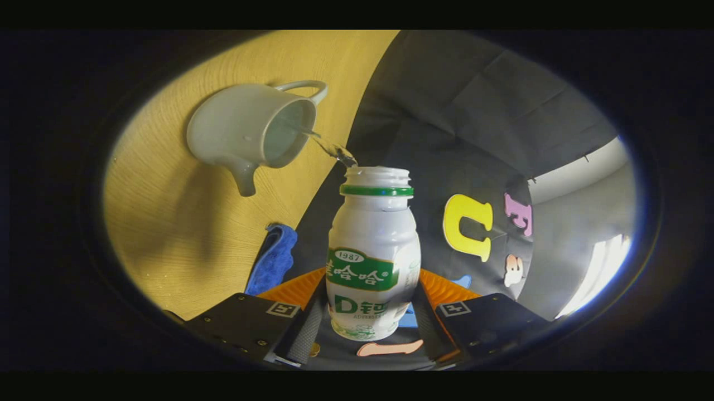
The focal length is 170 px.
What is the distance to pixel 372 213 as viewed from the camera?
0.085 metres

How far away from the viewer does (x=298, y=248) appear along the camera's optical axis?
0.479 m

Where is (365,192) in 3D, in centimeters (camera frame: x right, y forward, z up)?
(0.4, 8.3, 1.2)

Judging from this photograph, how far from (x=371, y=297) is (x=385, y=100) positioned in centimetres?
67.4

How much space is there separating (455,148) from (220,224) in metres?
0.720

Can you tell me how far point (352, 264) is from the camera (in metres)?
0.086

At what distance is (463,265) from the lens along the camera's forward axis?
606mm

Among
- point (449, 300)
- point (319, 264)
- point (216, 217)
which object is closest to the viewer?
point (449, 300)

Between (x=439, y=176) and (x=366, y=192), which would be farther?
(x=439, y=176)

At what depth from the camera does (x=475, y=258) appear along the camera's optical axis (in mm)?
589

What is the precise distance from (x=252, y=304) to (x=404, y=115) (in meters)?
0.675

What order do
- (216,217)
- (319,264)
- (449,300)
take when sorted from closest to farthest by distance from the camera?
(449,300), (216,217), (319,264)

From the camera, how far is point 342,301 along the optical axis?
9.4cm

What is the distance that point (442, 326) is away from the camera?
0.170ft

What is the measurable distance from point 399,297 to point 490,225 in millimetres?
773

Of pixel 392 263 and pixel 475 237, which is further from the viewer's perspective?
pixel 475 237

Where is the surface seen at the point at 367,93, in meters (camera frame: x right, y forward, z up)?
(0.039, 0.472, 0.524)

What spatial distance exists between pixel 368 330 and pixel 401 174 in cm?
12.3

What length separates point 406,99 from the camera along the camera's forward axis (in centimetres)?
47.0

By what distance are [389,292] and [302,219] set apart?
1.510 feet

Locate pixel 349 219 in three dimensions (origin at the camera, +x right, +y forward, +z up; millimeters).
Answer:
(-4, 88, -3)

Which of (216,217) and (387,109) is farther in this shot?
(387,109)

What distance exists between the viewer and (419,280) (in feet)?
0.355
